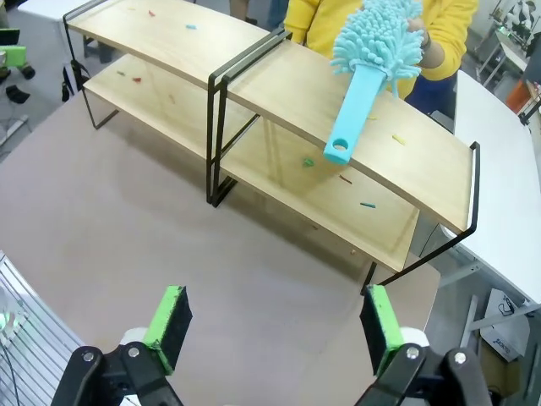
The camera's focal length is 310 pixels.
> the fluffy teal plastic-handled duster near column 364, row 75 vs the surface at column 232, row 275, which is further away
the surface at column 232, row 275
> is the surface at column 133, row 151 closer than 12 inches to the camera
no
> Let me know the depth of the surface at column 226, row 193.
28.1 inches
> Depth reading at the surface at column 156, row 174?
27.6 inches
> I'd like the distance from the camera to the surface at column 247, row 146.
23.1 inches
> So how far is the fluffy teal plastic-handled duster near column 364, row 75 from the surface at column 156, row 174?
22.0 inches
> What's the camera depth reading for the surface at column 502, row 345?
55.7 inches
